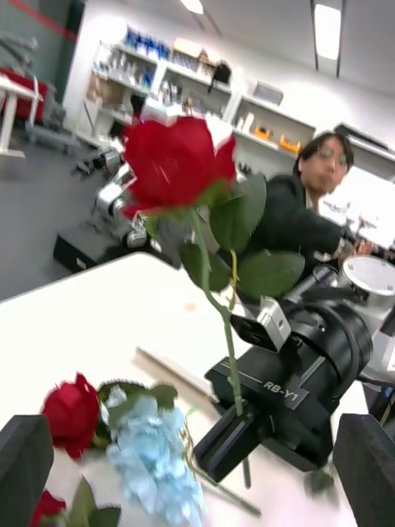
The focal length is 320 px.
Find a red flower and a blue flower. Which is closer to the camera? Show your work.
Red flower: pixel (72, 416), depth ~ 37.0 cm
Blue flower: pixel (148, 450), depth ~ 33.6 cm
Comparison: 33.6 < 37.0
Answer: blue flower
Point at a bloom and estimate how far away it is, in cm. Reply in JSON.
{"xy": [47, 504], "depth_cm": 30.8}
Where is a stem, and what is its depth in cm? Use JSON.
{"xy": [234, 381], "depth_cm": 26.0}
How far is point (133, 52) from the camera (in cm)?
565.0
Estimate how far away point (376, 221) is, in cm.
235.1
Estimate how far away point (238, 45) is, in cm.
522.1
